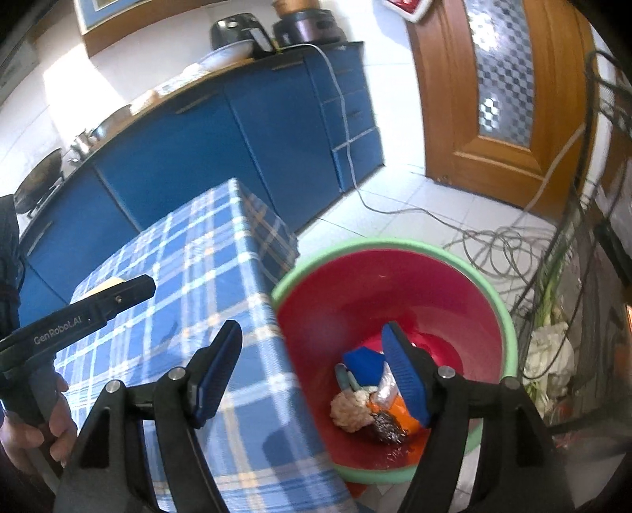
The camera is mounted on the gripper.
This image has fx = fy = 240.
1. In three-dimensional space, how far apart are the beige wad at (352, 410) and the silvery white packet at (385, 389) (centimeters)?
5.9 centimetres
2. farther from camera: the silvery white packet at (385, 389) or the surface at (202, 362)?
The silvery white packet at (385, 389)
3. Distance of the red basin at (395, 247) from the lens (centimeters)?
26.0 centimetres
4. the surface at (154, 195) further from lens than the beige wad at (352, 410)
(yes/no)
Yes
